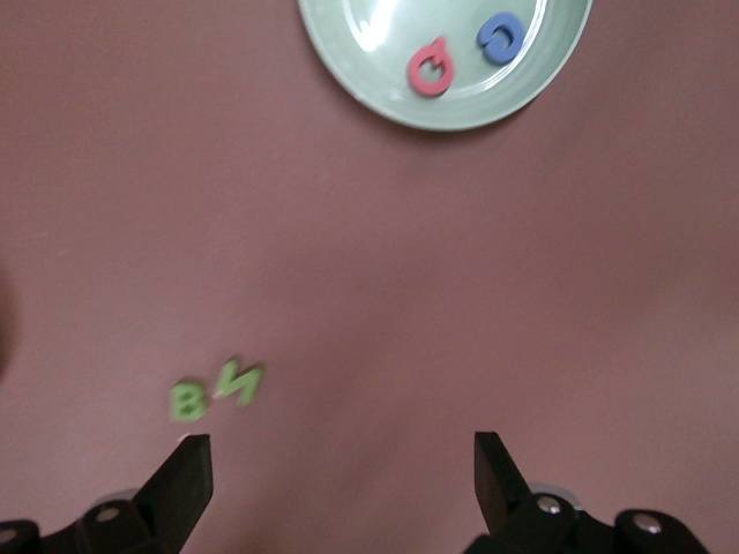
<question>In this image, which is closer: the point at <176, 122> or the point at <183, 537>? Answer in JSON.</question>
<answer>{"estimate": "point at <183, 537>"}</answer>
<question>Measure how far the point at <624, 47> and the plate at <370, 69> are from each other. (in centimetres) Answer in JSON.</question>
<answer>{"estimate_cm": 19.1}</answer>
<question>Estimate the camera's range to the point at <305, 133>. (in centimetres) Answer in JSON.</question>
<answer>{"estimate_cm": 32.7}</answer>
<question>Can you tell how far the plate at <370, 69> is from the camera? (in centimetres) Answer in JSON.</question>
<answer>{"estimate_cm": 31.0}</answer>
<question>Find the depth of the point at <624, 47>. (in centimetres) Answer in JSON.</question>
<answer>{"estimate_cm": 32.8}</answer>
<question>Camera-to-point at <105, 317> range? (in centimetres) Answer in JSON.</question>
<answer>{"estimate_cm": 34.9}</answer>
